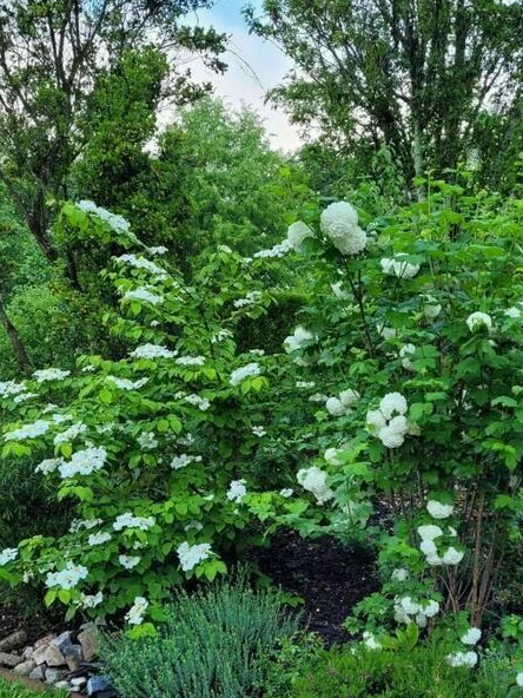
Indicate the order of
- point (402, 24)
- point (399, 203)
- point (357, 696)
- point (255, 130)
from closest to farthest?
point (357, 696)
point (399, 203)
point (402, 24)
point (255, 130)

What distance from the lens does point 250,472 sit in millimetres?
3510

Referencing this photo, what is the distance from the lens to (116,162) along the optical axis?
176 inches

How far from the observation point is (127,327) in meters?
3.63

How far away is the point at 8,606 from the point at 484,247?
3321 millimetres

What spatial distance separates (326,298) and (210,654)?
149cm

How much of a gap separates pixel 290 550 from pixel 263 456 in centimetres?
84

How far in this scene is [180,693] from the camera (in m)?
2.59

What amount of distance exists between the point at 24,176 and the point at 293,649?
209 inches

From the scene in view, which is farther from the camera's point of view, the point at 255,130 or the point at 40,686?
the point at 255,130

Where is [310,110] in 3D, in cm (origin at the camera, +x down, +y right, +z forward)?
(-365, 77, 1074)

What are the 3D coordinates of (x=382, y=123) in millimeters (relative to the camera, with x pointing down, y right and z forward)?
(-3200, 1741, 9895)

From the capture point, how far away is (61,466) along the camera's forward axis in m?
2.84

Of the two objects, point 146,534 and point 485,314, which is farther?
point 146,534

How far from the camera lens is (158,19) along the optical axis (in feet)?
22.6

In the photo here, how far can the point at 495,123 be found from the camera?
9206mm

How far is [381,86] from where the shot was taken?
9.60 metres

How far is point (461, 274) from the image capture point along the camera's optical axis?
7.58 ft

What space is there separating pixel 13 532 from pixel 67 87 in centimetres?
451

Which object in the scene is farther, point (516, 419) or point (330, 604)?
point (330, 604)

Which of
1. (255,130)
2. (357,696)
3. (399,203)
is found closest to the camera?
(357,696)

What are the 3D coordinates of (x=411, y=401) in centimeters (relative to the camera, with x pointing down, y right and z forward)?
(19, 52, 228)

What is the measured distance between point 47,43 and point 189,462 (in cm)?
487
